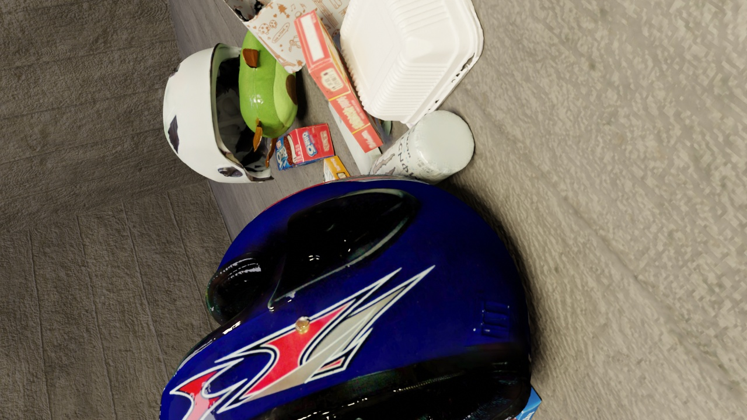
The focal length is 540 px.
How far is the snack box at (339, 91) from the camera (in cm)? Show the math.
Edge pixels: (301, 16), (368, 152)
True span ≈ 16.1 cm
Span in pixels = √((368 - 301)² + (152 - 16)²) = 152 px
Distance = focal length × true span / span in pixels = 540 × 16.1 / 152 = 57.2 cm
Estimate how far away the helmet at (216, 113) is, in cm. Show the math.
Edge pixels: (197, 52), (236, 183)
True span ≈ 23.2 cm
Span in pixels = √((236 - 197)² + (183 - 52)²) = 137 px
Distance = focal length × true span / span in pixels = 540 × 23.2 / 137 = 91.4 cm
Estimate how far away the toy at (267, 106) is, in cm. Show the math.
Edge pixels: (257, 39), (266, 166)
True span ≈ 20.4 cm
Span in pixels = √((266 - 257)² + (166 - 39)²) = 127 px
Distance = focal length × true span / span in pixels = 540 × 20.4 / 127 = 86.7 cm
